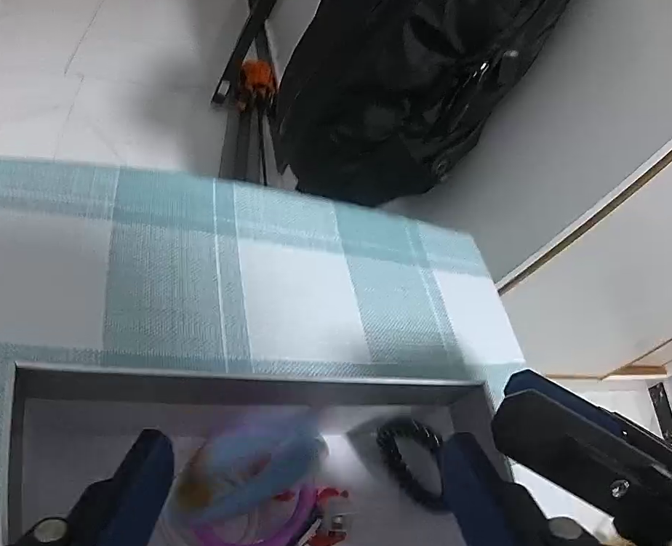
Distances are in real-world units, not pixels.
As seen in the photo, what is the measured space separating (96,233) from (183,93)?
94.5 cm

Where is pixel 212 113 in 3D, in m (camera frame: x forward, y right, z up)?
(1.009, -0.291, 0.394)

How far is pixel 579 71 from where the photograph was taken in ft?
1.219

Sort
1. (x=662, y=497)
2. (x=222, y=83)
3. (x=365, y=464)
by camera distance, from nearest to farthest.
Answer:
(x=662, y=497), (x=365, y=464), (x=222, y=83)

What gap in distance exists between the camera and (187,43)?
3.789 feet

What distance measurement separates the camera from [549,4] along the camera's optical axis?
1.071 feet

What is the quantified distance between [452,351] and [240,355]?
0.143m

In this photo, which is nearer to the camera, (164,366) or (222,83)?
(164,366)

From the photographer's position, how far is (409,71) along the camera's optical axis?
0.391 meters

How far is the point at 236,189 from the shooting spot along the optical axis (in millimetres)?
269

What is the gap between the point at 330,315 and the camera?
24.8 centimetres

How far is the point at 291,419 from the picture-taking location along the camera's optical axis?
0.167 m

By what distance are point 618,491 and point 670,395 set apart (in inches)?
74.05

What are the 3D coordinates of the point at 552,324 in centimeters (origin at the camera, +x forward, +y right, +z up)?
(60.0, 31.8, -6.8)

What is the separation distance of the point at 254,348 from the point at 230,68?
3.033 feet

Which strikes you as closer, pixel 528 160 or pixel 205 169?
pixel 528 160

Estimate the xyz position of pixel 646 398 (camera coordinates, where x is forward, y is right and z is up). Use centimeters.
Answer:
(141.7, 124.5, -44.9)

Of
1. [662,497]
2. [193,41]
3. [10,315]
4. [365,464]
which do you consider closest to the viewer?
[662,497]

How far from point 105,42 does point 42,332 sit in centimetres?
117.2

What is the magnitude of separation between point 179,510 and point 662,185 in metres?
0.460

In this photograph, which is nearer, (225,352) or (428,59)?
(225,352)

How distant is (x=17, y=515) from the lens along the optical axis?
0.084m

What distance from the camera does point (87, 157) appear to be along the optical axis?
29.62 inches
